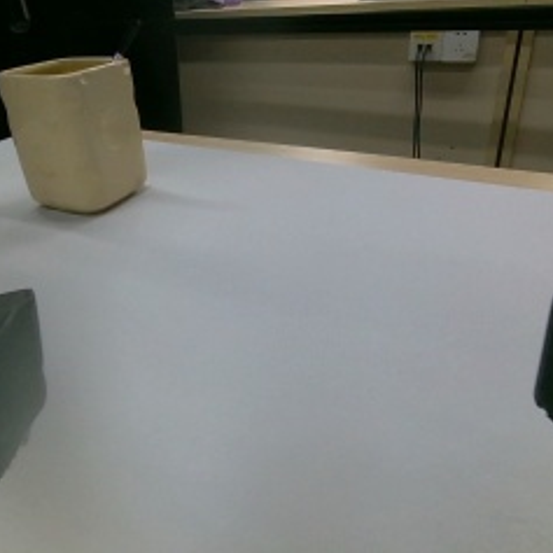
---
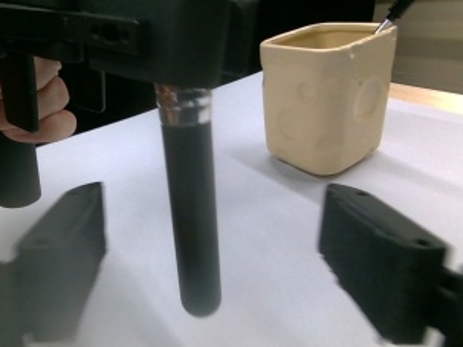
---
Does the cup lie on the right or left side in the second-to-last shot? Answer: left
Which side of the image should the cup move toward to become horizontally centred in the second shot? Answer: left
